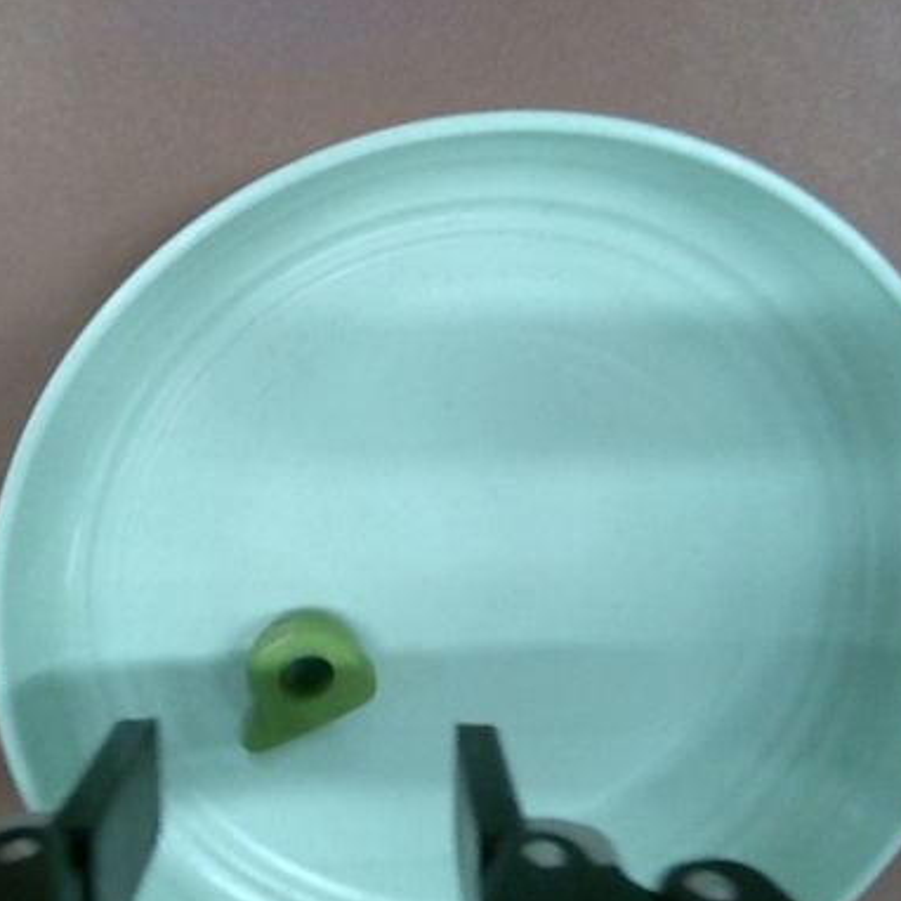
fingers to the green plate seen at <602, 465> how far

From the fingertips, the distance to the green plate seen at <602, 465> comes to 8.6cm.

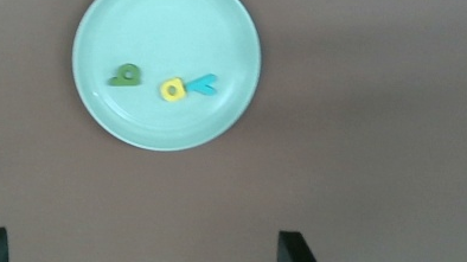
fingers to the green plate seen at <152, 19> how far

From the fingertips, the distance to the green plate seen at <152, 19> comes to 35.5cm.

